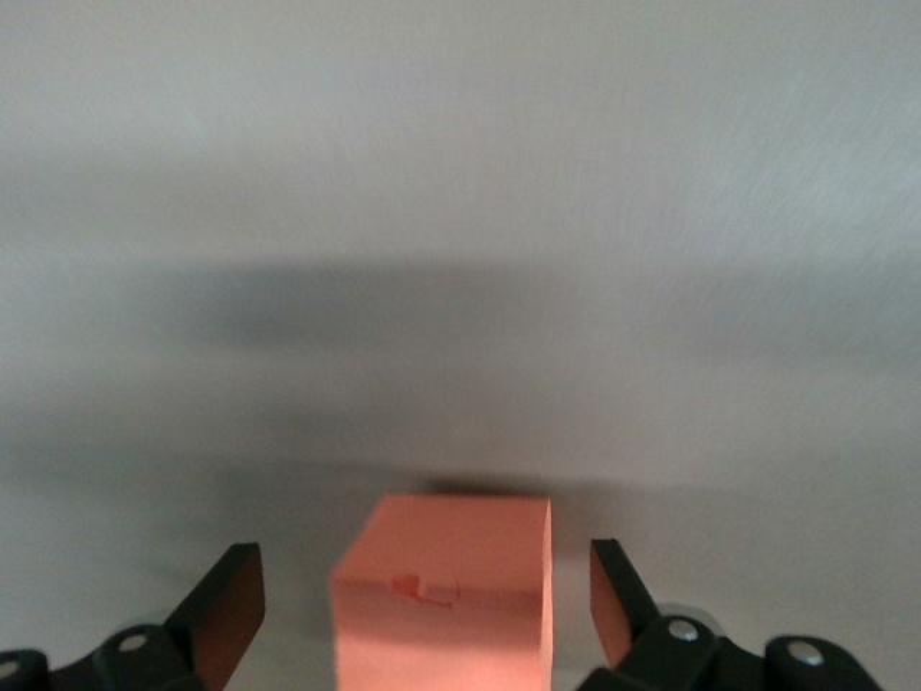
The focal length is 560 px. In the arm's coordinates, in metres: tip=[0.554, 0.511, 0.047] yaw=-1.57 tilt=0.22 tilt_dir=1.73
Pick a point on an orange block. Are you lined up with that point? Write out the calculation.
Orange block: pixel (443, 596)
Where the gripper would land: (427, 550)
Gap right in the picture ≈ 0.010 m
Gap up in the picture ≈ 0.000 m
Picture right, in the arm's axes = (cos(yaw), sin(yaw)) = (cos(-1.57), sin(-1.57)) = (0.001, -1.000)
Picture up, in the arm's axes = (-sin(yaw), cos(yaw)) = (1.000, 0.001)
Move = gap right × picture right + gap up × picture up = 0.010 × (0.001, -1.000) + 0.000 × (1.000, 0.001) = (0.000, -0.010) m
Target = tip + move = (0.554, 0.511) + (0.000, -0.010) = (0.554, 0.501) m
Length of the move = √(0.000² + (-0.010)²) = 0.010 m
Lined up (within 0.02 m)? 0.010 < 0.02, so yes
